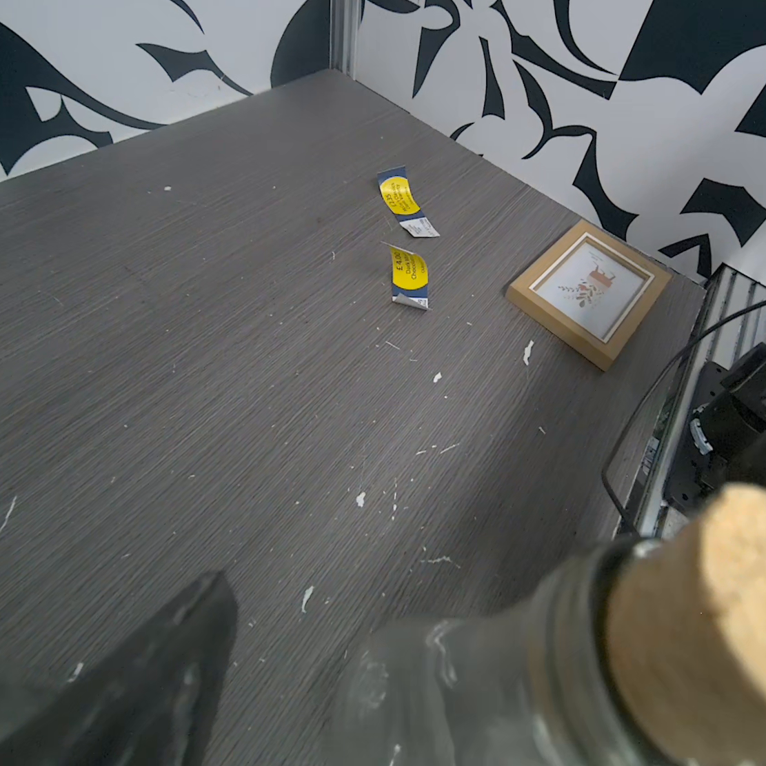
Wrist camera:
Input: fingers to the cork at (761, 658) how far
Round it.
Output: 2 inches
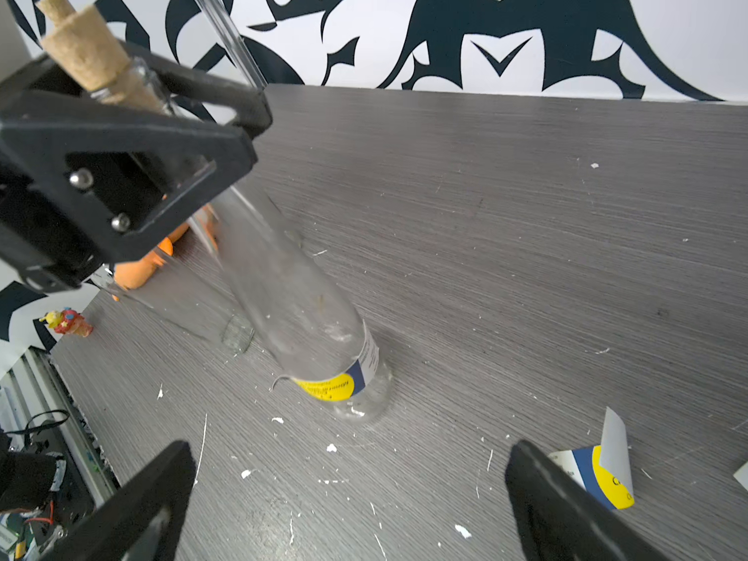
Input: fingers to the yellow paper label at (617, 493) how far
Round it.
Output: 9 inches
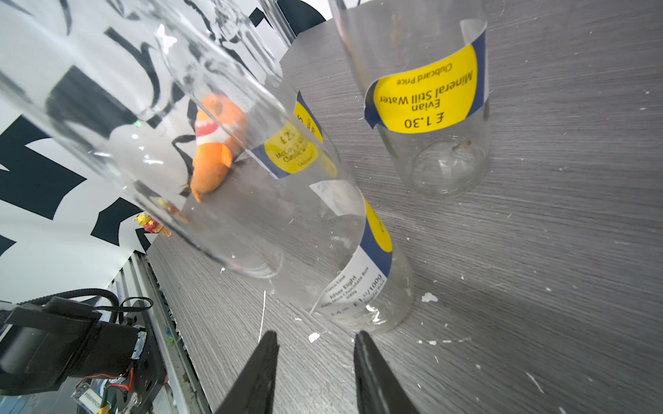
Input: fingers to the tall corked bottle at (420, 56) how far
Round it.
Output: 5 inches
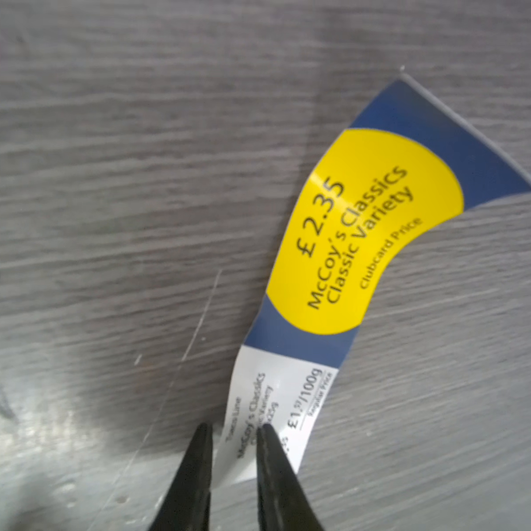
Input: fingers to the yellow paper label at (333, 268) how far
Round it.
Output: 2 inches
